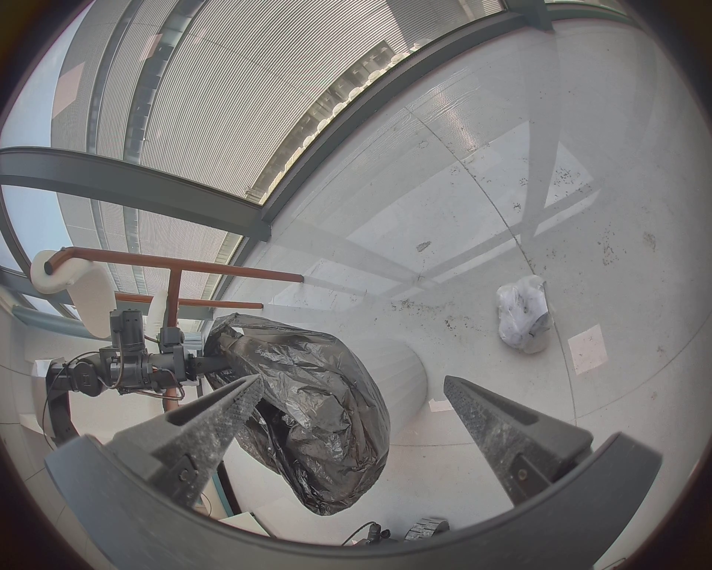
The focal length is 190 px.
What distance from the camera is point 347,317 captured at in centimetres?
49.2

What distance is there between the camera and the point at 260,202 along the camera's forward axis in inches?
34.45

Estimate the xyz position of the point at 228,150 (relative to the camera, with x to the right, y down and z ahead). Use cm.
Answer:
(-50.3, -54.3, 57.3)

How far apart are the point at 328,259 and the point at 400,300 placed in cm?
27.1

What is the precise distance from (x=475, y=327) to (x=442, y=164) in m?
0.354

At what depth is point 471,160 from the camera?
1.058ft

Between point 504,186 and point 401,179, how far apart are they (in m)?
0.241

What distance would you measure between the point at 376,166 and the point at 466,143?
0.250 m

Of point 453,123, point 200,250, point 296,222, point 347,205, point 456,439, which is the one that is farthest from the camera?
point 200,250

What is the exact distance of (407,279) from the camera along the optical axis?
0.398 meters

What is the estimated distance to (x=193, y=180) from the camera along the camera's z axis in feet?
2.001

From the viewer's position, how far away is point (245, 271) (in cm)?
49.7

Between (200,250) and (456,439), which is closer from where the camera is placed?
(456,439)

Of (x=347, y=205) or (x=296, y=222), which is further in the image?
(x=296, y=222)

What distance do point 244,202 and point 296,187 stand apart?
0.303 meters

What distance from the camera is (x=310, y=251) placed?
2.112 feet

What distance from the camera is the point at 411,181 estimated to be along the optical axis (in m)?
0.416

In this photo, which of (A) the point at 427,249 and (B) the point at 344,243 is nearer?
(A) the point at 427,249

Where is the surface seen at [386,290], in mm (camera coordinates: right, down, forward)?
(70, 8, 429)

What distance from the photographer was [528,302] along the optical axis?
19.2 centimetres

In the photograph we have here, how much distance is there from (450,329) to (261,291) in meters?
0.843

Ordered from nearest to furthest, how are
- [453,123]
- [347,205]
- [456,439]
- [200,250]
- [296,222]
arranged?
[456,439]
[453,123]
[347,205]
[296,222]
[200,250]

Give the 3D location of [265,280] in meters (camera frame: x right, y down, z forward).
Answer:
(-0.427, -0.032, 0.862)
